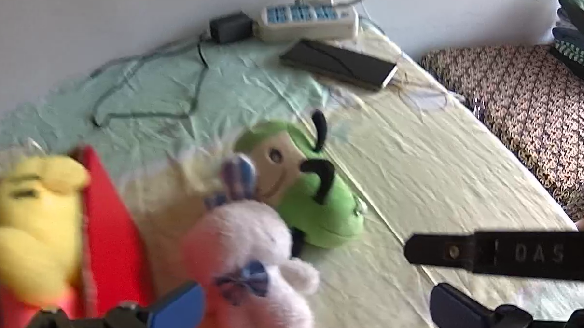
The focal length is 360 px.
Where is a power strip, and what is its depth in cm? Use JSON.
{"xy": [286, 22], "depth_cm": 53.2}
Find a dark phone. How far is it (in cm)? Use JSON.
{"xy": [361, 70], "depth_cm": 48.0}
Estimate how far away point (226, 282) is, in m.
0.243
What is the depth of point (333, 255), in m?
0.311
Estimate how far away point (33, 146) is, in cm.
40.0
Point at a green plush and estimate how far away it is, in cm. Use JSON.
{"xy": [299, 183], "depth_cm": 28.0}
